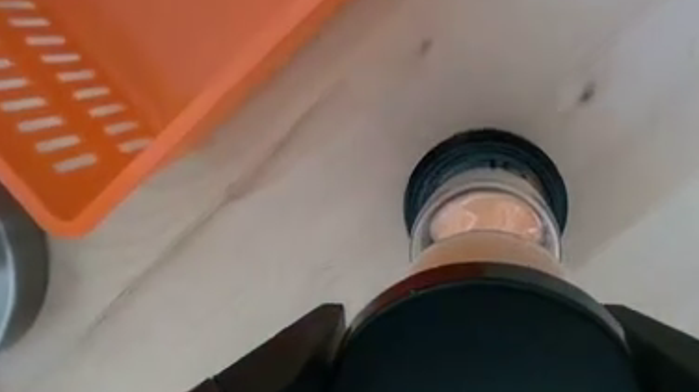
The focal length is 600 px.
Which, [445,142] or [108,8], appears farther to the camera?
[108,8]

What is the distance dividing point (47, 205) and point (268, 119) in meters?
0.066

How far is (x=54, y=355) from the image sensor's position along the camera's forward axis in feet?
0.750

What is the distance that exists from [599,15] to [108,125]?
0.144 meters

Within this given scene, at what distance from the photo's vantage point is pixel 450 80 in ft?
0.569

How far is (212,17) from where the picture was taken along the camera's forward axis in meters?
0.188

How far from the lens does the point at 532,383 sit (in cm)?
7.6

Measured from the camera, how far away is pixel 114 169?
0.572ft

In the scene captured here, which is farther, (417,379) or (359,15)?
(359,15)

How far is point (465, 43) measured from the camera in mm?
170

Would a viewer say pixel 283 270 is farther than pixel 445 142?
Yes

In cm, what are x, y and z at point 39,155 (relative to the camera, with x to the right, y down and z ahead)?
(-7.7, -1.0, 15.9)

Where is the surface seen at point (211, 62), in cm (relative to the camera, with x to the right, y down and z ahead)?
(-4.2, -4.1, 19.1)

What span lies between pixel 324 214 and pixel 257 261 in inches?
1.12

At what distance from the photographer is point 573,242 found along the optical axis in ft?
0.571

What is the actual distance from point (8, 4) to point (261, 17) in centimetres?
7.4

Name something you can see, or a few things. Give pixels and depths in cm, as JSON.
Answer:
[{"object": "perforated orange plastic tray", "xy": [149, 10], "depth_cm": 19.2}]

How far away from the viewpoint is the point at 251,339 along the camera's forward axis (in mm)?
208
